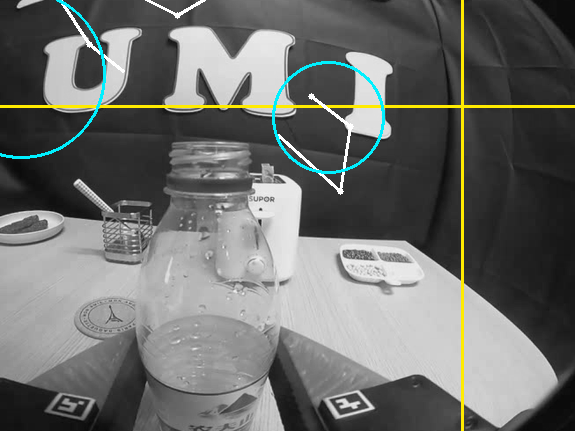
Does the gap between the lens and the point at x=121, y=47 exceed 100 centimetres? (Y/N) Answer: N.
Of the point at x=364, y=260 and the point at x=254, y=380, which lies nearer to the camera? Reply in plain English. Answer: Between the point at x=254, y=380 and the point at x=364, y=260, the nearer to the camera turns out to be the point at x=254, y=380.
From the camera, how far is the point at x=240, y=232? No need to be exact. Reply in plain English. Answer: The camera is separated from the point at x=240, y=232 by 11 centimetres.
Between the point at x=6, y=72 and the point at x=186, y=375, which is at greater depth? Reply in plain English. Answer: Comparing the point at x=186, y=375 and the point at x=6, y=72, the more distant object is the point at x=6, y=72.
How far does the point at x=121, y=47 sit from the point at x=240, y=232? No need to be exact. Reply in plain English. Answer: The Euclidean distance from the point at x=240, y=232 to the point at x=121, y=47 measures 81 centimetres.
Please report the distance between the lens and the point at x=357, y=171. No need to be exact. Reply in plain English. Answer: Looking through the camera, the point at x=357, y=171 is about 77 centimetres away.
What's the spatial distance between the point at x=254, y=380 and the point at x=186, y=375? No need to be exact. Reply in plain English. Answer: Measured in 3D, the distance from the point at x=254, y=380 to the point at x=186, y=375 is 3 centimetres.
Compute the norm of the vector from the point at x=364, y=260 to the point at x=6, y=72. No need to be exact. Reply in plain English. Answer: The vector from the point at x=364, y=260 to the point at x=6, y=72 has a length of 121 centimetres.
